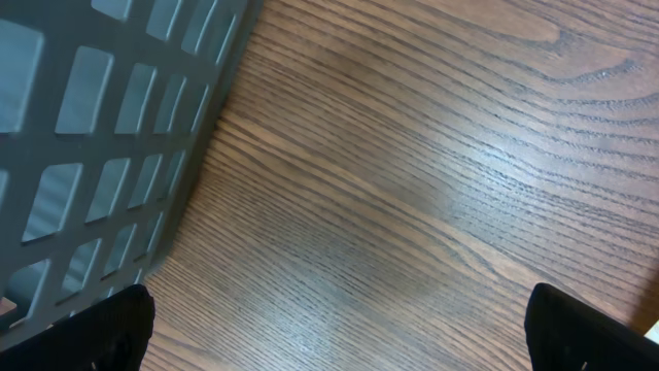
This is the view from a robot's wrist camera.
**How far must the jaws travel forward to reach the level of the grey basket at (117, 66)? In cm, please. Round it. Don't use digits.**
four centimetres

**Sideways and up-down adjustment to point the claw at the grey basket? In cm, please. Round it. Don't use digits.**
seven centimetres left and six centimetres up

